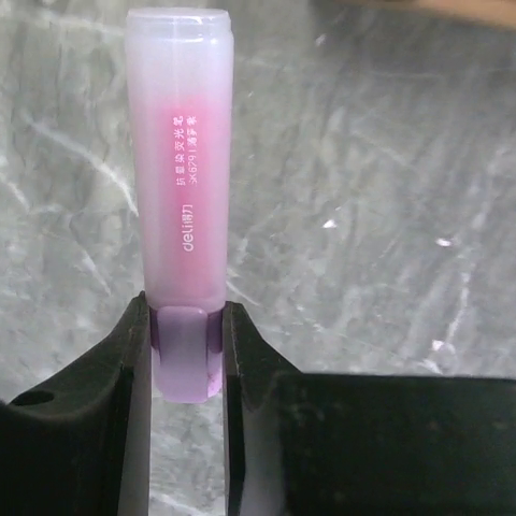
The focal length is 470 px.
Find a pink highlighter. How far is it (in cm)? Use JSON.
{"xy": [176, 38], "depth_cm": 9.3}
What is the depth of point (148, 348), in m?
0.118
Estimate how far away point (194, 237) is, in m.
0.119
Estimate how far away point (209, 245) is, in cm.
12.1
